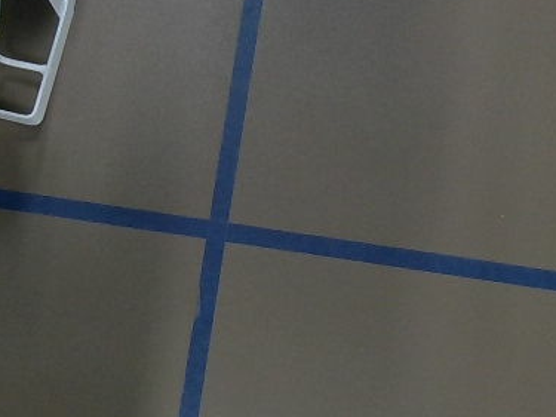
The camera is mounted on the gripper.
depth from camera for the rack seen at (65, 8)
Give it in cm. 34.5 cm
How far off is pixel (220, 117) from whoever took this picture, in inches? 14.0 in
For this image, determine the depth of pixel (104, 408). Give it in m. 0.333 m
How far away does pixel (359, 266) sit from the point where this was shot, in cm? 35.3 cm
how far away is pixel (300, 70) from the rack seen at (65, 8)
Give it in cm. 12.5 cm
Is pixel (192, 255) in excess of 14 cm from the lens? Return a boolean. true
